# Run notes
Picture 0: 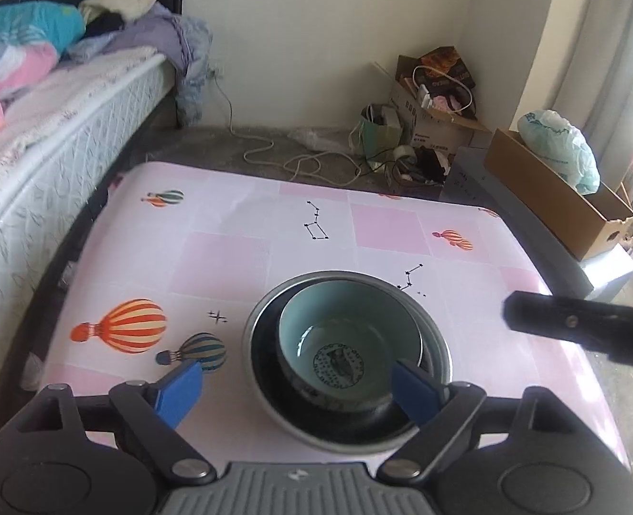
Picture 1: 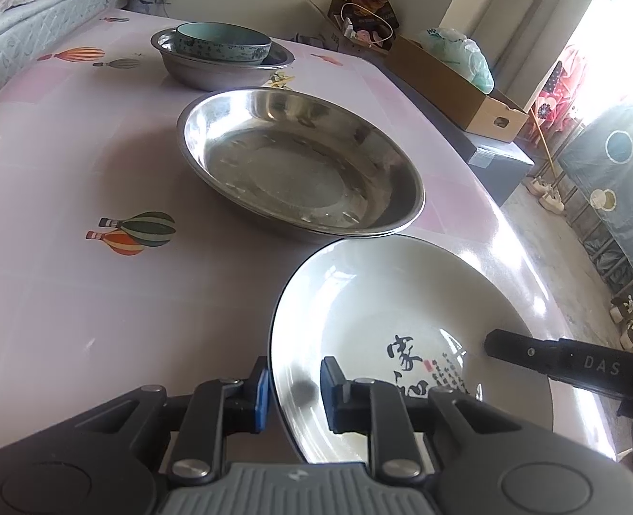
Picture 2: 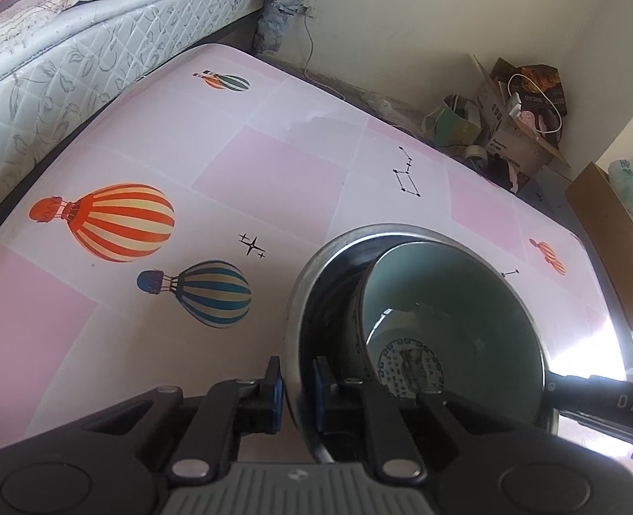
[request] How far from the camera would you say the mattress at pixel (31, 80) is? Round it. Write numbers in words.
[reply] Thirty-four centimetres.
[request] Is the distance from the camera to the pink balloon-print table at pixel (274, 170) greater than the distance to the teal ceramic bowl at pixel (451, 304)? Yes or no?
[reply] Yes.
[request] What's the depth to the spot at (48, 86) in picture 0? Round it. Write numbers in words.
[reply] Seventy-two centimetres.
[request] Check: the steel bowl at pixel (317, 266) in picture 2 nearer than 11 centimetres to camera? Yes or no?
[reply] No.
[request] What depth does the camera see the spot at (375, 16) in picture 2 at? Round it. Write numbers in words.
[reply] One hundred twenty-nine centimetres.
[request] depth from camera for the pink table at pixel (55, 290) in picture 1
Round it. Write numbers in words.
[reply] Sixteen centimetres.
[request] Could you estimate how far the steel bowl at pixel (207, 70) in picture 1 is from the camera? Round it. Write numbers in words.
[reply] Thirty-two centimetres.
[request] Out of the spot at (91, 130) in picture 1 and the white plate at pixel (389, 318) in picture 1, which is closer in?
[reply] The white plate at pixel (389, 318) in picture 1.
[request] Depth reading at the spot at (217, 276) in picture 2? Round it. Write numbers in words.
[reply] Twenty centimetres.
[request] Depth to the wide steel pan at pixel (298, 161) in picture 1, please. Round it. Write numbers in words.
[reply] Thirty centimetres.
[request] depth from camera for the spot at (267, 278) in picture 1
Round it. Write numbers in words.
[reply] Twenty-one centimetres.
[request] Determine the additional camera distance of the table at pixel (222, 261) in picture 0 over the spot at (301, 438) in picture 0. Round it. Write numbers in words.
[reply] Seventeen centimetres.
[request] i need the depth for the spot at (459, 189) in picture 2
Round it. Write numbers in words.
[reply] Thirty-five centimetres.
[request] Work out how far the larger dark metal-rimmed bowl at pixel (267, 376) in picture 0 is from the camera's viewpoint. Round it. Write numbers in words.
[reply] Twenty-four centimetres.
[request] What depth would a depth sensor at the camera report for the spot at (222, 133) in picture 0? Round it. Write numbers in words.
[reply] One hundred sixty-four centimetres.
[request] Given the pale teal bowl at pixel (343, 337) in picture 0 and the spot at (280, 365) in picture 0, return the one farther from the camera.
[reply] The pale teal bowl at pixel (343, 337) in picture 0.
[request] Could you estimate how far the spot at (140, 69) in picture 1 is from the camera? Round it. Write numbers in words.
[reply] Thirty-five centimetres.
